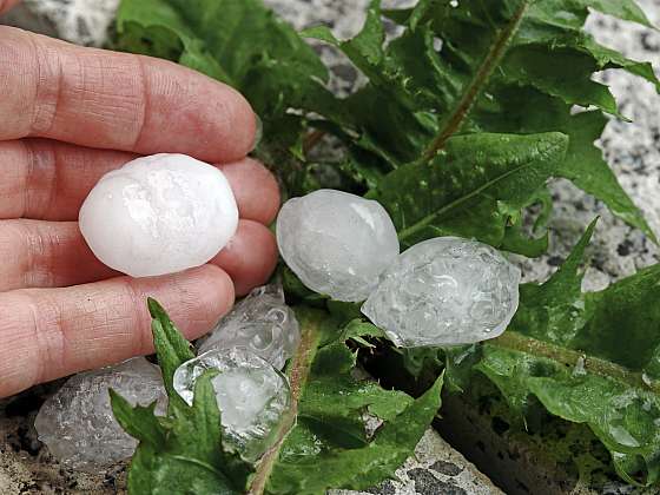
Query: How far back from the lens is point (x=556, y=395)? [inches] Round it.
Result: approximately 11 in
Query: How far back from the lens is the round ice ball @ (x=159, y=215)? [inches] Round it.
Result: approximately 11 in
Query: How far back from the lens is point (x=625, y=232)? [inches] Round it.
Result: approximately 13 in
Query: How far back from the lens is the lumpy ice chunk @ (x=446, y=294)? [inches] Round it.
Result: approximately 11 in
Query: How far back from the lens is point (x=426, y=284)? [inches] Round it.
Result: approximately 11 in
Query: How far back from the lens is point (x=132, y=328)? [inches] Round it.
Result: approximately 11 in
